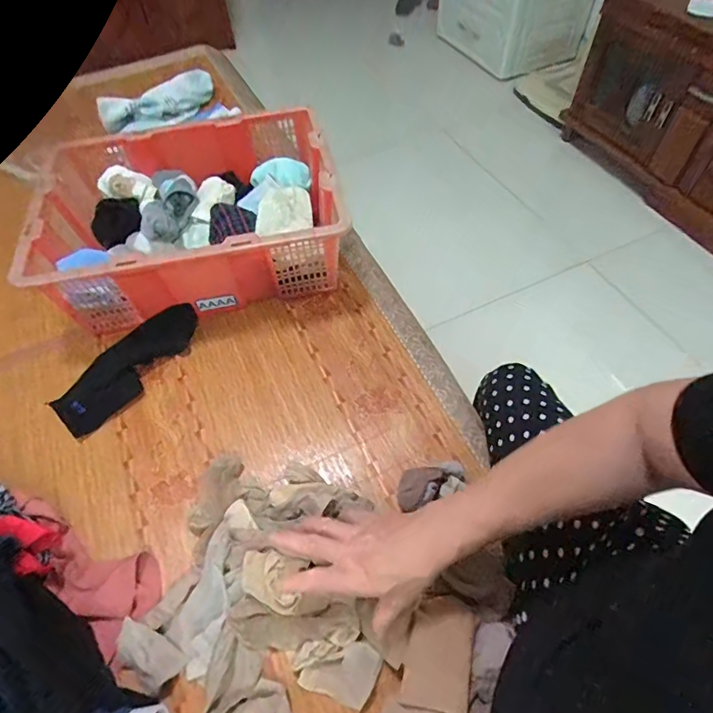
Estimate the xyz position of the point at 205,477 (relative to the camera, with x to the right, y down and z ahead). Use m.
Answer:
(-0.192, 0.154, 0.601)

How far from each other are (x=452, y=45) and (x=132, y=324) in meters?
1.73

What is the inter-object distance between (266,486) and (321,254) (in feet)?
1.11

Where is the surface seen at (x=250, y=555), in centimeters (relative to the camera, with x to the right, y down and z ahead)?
(-11.8, 22.2, 52.8)

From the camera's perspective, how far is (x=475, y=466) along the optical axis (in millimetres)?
637

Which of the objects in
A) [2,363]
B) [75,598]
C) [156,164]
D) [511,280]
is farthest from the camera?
[511,280]

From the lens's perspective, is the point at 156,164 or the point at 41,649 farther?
the point at 156,164

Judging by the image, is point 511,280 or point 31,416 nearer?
point 31,416

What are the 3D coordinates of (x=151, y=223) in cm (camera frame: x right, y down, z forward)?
(-32.4, -21.1, 74.0)

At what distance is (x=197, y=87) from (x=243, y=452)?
0.88m

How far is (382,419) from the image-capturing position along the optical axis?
0.67 metres

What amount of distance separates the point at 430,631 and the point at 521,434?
0.25 meters

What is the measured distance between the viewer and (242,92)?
45.87 inches

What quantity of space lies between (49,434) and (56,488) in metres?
0.08

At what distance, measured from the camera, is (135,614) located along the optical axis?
535 mm

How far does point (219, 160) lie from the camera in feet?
2.88

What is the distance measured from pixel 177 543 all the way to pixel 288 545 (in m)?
0.19

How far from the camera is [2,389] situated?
0.70 meters

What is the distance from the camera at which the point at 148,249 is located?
790 millimetres

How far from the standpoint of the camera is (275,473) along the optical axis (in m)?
0.63

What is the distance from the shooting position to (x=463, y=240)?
1.43m

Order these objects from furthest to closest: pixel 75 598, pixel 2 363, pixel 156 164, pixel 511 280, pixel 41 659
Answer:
pixel 511 280, pixel 156 164, pixel 2 363, pixel 75 598, pixel 41 659

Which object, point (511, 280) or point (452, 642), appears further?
point (511, 280)
